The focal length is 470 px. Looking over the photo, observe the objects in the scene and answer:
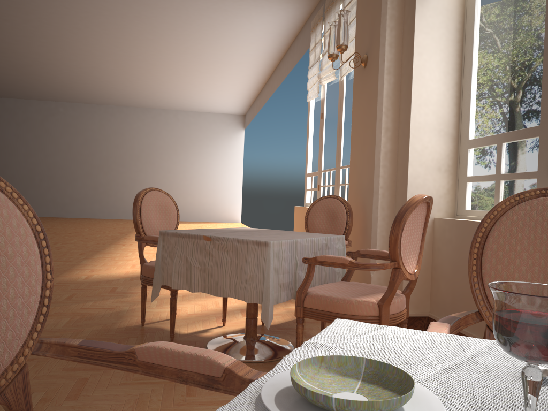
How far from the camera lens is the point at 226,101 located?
15225mm

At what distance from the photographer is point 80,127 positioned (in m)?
16.5

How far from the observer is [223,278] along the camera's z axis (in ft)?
7.85

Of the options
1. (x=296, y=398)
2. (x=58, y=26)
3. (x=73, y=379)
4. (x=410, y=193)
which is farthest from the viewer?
(x=58, y=26)

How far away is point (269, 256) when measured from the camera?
223cm

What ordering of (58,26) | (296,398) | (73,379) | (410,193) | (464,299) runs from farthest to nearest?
(58,26) → (410,193) → (464,299) → (73,379) → (296,398)

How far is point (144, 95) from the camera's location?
14.8 metres

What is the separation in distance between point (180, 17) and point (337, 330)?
8.52 m

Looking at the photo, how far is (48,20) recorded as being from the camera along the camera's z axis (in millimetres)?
8647

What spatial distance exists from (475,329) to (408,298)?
0.59 meters

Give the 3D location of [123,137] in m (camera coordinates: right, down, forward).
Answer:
(-5.32, -2.60, 16.82)

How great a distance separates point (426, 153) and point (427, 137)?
103 millimetres

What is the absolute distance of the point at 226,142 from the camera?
17431 millimetres

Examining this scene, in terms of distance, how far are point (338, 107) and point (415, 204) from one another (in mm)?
3967

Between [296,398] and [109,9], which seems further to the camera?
[109,9]

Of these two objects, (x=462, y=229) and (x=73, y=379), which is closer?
(x=73, y=379)

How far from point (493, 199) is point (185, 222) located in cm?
1447

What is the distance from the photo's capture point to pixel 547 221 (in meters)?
1.12

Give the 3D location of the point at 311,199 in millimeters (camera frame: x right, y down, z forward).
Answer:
(559, -169, 7031)

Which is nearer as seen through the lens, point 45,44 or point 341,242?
point 341,242

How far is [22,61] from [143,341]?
36.2 ft

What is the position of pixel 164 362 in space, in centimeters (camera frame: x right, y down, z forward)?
(-18, 25, 77)

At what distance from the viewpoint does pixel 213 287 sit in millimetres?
2443
